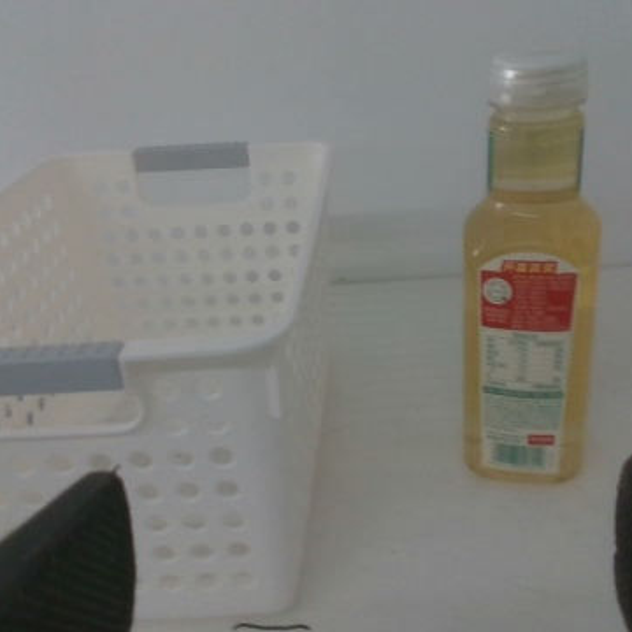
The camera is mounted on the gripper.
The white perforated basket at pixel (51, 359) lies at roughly 10 inches from the camera.
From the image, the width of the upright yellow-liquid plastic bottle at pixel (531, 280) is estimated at 2 inches.
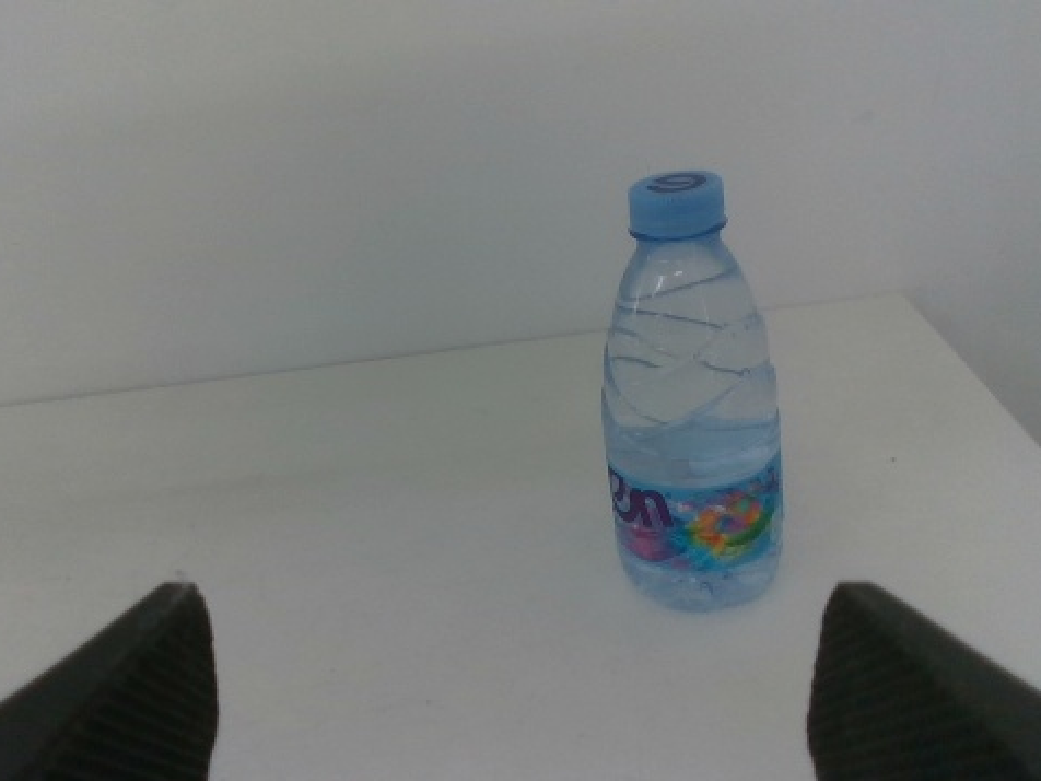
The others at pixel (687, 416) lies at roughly 13 inches from the camera.
